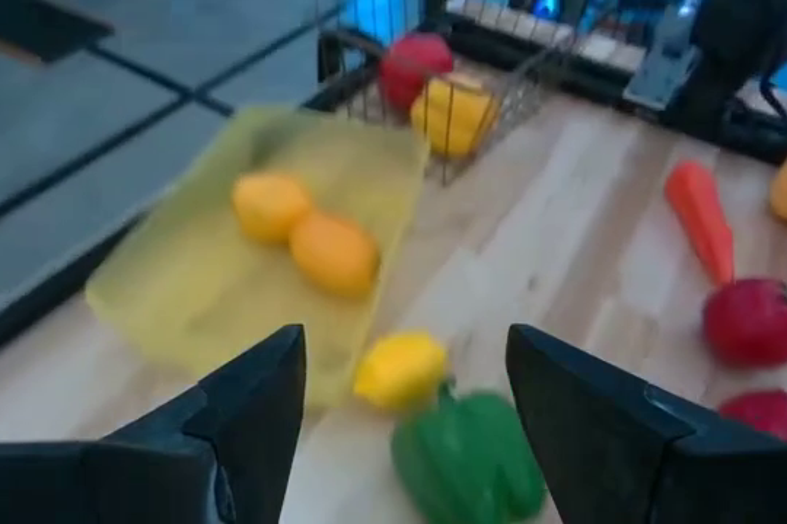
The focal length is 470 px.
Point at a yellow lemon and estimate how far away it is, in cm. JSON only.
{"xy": [402, 368], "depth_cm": 30.9}
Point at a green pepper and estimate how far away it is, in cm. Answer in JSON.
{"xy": [467, 466], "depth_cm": 24.7}
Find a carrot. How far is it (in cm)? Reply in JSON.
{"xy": [690, 189], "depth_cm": 45.5}
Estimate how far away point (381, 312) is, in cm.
38.9
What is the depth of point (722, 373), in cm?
36.1
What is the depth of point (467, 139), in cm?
48.8
